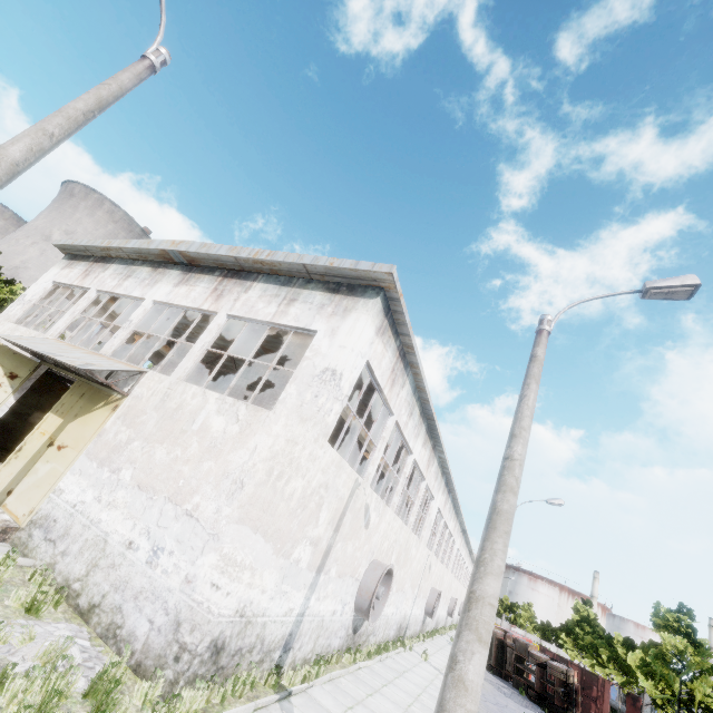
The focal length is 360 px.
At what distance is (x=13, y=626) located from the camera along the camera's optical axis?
6145mm

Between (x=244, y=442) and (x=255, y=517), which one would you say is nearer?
(x=255, y=517)

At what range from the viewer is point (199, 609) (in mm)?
6801

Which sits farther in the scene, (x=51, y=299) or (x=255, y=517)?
(x=51, y=299)

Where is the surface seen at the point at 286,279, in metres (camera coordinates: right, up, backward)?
(-2.33, 2.59, -11.95)

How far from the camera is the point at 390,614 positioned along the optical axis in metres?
18.2

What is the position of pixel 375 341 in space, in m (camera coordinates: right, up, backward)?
(0.58, 0.45, -10.58)

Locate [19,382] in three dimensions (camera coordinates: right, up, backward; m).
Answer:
(-12.33, -0.96, -13.05)

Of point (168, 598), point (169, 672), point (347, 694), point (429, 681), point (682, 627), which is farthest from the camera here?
point (682, 627)

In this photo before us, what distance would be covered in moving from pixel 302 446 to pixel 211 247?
29.8ft

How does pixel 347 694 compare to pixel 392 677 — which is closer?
pixel 347 694

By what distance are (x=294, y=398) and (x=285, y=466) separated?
173cm

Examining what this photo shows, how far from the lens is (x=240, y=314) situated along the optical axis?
38.0 ft

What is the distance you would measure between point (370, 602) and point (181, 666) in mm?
8248

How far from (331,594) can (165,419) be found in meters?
7.42

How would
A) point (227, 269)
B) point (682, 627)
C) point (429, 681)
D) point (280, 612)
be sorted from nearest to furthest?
point (280, 612) < point (227, 269) < point (429, 681) < point (682, 627)

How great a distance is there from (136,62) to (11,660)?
31.1ft

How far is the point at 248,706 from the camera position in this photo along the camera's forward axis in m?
6.97

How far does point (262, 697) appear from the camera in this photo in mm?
7832

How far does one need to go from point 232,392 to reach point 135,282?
16860mm

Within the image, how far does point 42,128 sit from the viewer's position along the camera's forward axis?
191 inches

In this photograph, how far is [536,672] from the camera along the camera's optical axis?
24406 mm

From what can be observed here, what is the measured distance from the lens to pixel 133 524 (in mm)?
8305
